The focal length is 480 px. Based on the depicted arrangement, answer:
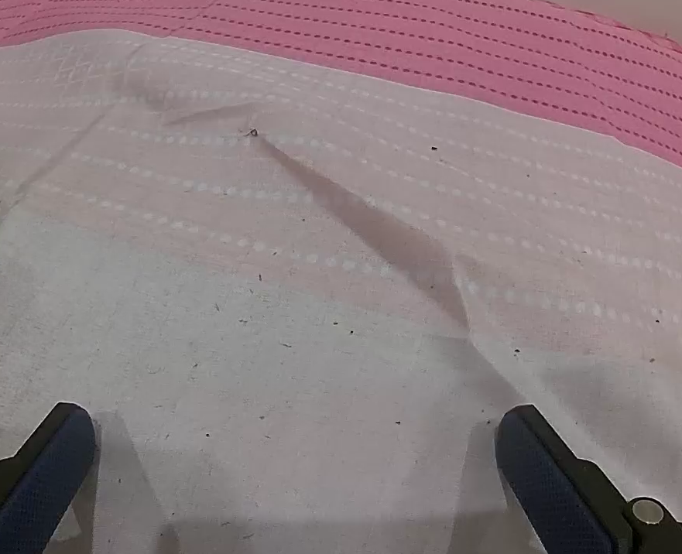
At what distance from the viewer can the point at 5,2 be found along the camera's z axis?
27.4cm

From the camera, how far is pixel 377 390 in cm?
12.0

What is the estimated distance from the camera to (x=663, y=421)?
0.118 meters

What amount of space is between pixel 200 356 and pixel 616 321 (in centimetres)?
12.9

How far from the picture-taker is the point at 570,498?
0.239 feet

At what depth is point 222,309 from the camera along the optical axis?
0.422ft

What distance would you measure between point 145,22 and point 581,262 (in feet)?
0.847

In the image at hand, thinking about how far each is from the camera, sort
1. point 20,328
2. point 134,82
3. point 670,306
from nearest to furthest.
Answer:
point 20,328 → point 670,306 → point 134,82

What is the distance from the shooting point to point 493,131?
0.192 m

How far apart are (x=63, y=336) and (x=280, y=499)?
7.5 centimetres

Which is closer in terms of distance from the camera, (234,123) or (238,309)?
(238,309)

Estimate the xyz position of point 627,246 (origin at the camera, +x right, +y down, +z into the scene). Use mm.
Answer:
(111, -11, 160)

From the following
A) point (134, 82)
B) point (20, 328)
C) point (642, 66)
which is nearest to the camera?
point (20, 328)

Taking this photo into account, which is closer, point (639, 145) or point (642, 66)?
point (639, 145)

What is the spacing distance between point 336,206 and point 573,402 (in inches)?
3.67

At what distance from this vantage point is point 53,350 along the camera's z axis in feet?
0.376

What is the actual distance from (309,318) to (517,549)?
8.3 cm

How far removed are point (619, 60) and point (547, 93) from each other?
0.094 metres

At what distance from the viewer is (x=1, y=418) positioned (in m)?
0.101

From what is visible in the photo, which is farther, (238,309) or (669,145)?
(669,145)

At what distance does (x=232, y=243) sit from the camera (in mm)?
141

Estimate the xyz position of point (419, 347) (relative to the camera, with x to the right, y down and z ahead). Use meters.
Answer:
(0.021, 0.019, 0.127)

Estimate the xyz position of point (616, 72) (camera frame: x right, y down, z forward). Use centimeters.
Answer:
(17.6, -12.5, 24.3)
